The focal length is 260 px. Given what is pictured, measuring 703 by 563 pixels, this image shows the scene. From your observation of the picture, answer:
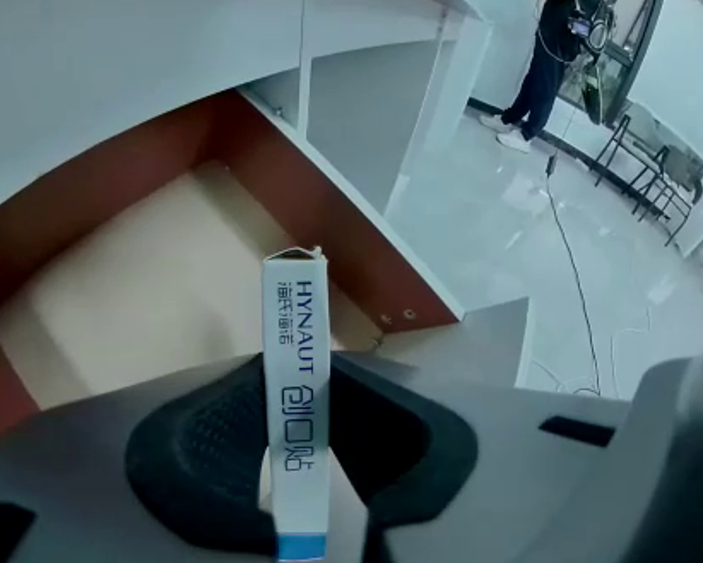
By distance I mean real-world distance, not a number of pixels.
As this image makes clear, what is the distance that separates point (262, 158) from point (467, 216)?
1071 mm

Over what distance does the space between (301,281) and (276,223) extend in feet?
0.57

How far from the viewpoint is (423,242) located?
3.085ft

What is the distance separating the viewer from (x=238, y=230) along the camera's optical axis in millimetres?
225

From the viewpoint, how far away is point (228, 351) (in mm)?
201

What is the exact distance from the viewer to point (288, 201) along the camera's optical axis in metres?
0.22

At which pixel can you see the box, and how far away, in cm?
(296, 396), 9.2 cm

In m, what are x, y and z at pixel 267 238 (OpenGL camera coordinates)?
(-0.080, 0.040, -0.237)

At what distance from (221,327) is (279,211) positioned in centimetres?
12.0

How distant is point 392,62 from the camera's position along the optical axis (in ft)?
1.58

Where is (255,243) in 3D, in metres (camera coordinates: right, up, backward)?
(-0.089, 0.034, -0.230)

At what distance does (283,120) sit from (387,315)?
0.625 feet

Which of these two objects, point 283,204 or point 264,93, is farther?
point 283,204

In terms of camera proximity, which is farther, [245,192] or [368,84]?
[368,84]

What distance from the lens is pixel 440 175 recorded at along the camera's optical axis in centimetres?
121.2

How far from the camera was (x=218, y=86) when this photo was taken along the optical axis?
0.346 ft

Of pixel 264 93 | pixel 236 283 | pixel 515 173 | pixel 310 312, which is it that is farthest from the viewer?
pixel 515 173

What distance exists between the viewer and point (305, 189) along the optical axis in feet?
0.65
